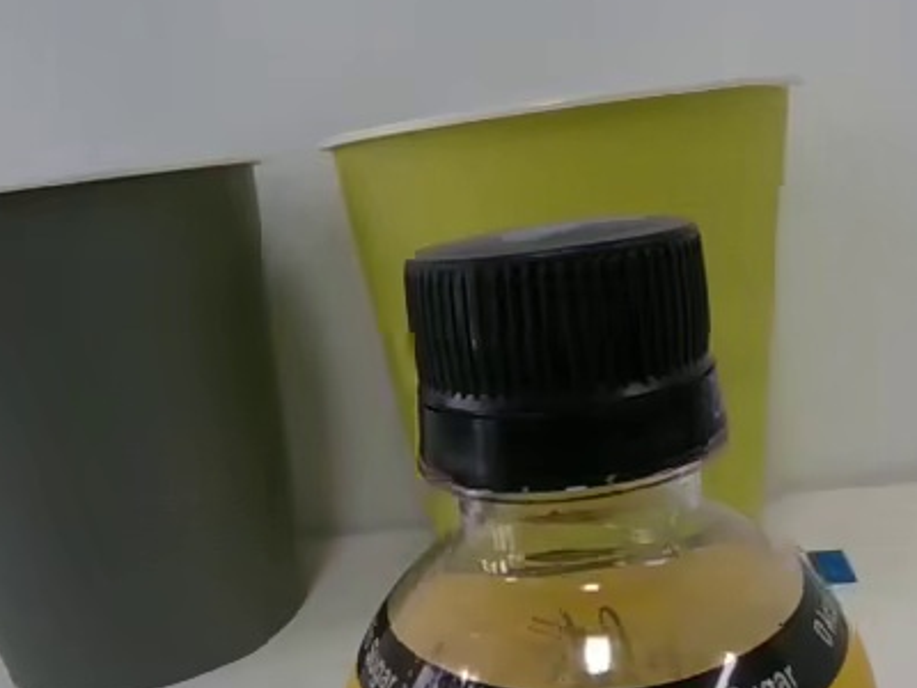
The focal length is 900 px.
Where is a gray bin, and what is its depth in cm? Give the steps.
Position in the image: (134, 475)
Opposite edges: (88, 183), (150, 686)
Size in the image = √((150 - 88)² + (686 - 183)²) = 507 px
Real size ≈ 22.7 cm
Depth = focal length · real size / size in the image = 900 · 22.7 / 507 = 40.3 cm
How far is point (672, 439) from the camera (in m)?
0.084
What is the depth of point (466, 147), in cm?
31.8
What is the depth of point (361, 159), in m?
0.350
